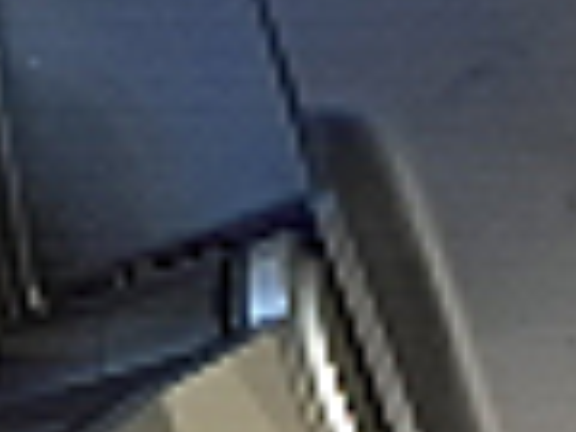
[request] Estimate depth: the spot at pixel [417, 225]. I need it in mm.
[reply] 391 millimetres.
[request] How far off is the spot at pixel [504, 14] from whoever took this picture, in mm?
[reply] 391 millimetres.
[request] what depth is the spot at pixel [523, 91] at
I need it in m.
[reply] 0.388 metres.
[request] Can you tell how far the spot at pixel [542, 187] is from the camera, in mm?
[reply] 384 millimetres.
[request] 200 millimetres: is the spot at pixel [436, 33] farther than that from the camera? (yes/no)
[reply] Yes.
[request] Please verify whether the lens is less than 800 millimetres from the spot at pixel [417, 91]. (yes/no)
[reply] Yes.
